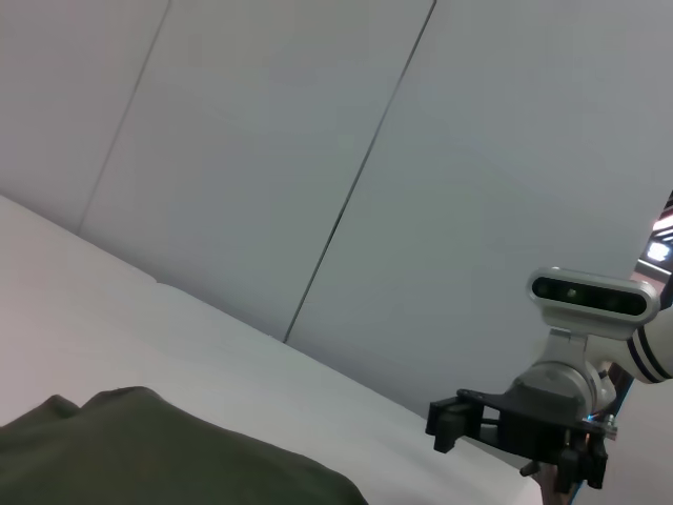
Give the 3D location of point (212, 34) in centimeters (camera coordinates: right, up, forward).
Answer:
(-17.3, 33.1, 95.8)

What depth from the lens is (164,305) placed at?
0.84 metres

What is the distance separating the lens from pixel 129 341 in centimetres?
65.8

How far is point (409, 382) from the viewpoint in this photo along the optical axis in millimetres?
895

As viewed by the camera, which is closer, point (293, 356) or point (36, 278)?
point (36, 278)

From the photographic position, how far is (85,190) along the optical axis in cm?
101.7

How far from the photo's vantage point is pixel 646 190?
2.694 ft

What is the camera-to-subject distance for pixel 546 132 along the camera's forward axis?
0.85 m

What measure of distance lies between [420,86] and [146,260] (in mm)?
484

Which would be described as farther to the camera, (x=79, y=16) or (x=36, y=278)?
(x=79, y=16)

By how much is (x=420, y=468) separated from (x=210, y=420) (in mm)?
237

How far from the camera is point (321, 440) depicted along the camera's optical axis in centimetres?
62.0

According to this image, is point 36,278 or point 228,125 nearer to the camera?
point 36,278

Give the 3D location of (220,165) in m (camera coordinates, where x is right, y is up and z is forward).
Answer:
(-0.163, 0.136, 0.959)

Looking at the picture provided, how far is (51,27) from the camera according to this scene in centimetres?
102.5

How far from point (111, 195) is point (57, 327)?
0.44m

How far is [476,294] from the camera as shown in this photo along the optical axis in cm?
87.2

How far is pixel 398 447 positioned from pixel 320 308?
0.28 metres

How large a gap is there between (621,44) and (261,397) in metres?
0.63

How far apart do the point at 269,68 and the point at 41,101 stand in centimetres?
38.6

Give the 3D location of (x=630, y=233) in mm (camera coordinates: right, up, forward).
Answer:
(384, 30, 826)
